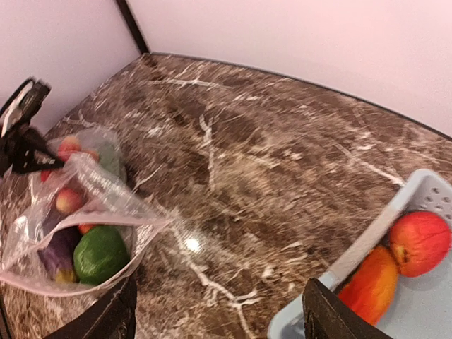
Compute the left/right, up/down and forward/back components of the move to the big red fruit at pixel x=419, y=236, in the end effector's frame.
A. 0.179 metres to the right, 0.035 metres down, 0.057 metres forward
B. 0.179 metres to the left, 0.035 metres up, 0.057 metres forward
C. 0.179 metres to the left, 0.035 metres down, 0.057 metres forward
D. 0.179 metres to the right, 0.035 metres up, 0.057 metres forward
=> A
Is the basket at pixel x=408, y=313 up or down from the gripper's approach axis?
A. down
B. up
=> A
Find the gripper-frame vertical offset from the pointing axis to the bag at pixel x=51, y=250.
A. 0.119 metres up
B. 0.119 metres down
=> B
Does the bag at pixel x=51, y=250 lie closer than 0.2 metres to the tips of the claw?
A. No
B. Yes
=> A
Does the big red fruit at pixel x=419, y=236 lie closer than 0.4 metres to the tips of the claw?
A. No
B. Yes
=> B
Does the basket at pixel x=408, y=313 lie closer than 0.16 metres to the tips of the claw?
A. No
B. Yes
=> A
